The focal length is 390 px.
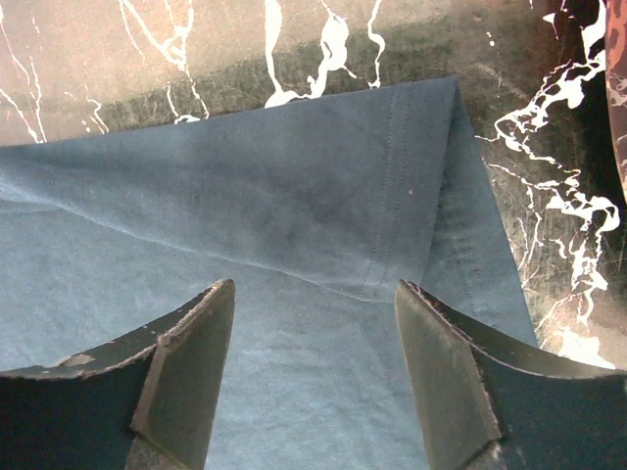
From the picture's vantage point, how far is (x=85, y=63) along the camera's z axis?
0.180 m

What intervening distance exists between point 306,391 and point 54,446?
172 mm

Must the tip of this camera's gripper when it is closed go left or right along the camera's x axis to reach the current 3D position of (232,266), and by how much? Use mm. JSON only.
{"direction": "left", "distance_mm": 42}

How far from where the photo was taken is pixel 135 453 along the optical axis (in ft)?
0.235

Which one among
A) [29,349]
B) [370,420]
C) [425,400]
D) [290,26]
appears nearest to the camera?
[425,400]

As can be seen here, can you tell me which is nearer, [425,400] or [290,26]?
[425,400]

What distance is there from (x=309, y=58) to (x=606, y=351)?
0.644ft

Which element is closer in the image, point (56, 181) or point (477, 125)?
point (477, 125)

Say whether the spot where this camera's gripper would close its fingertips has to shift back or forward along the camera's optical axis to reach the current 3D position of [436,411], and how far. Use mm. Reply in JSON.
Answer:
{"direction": "back", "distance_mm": 49}

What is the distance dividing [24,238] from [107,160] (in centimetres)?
7.3

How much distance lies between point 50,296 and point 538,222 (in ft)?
0.860

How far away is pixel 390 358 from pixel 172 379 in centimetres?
13.7

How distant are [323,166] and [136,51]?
0.101 meters

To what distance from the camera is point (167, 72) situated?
0.176 meters

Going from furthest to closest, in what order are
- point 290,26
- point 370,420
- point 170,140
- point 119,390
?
point 370,420, point 170,140, point 290,26, point 119,390

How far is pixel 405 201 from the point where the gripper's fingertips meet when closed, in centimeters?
6.2

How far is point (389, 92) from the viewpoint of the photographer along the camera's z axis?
0.165m

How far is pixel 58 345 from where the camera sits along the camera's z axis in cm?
23.0

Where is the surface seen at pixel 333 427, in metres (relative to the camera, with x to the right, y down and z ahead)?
(0.009, 0.107, 0.218)

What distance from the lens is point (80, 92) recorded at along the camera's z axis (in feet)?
0.604

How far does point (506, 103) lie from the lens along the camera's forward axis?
0.160m

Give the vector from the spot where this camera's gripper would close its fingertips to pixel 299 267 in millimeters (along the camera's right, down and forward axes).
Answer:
(-7, -5, 44)

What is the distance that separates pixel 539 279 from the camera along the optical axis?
0.178 metres

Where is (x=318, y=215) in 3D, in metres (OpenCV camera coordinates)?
(0.001, -0.011, 0.184)

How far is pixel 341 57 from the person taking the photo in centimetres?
16.4

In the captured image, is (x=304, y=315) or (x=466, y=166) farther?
(x=304, y=315)

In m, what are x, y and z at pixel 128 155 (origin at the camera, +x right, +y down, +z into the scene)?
(-0.094, -0.042, 0.189)
